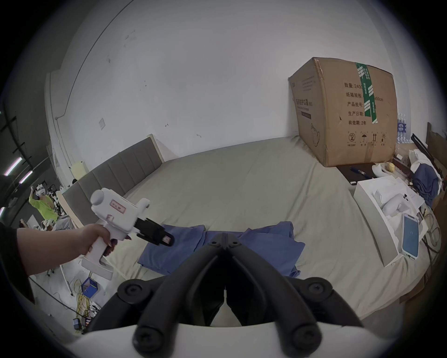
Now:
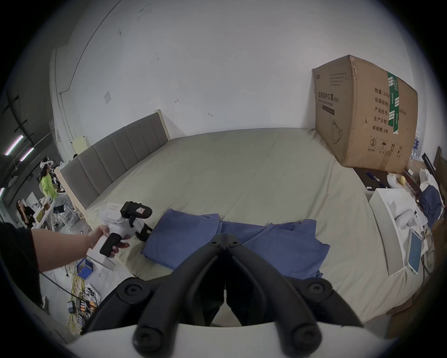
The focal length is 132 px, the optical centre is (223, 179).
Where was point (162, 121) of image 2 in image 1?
[155, 145]
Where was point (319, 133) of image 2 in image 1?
[302, 139]
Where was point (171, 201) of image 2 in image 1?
[164, 218]
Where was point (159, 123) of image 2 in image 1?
[152, 147]
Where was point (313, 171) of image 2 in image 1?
[293, 176]
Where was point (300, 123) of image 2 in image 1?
[284, 132]
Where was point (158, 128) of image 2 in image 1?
[151, 151]
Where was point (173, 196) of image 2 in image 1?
[166, 213]
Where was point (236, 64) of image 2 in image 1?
[217, 85]
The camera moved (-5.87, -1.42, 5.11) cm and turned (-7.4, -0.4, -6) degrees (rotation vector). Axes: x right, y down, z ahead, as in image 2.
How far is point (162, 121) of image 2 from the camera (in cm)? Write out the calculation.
Match in image 1: (155, 145)
Lens distortion: too large to triangulate
Depth by eye ≈ 130.1 cm
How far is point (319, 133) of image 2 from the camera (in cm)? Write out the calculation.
Match in image 1: (302, 139)
Lens distortion: too large to triangulate
Depth by eye ≈ 79.0 cm
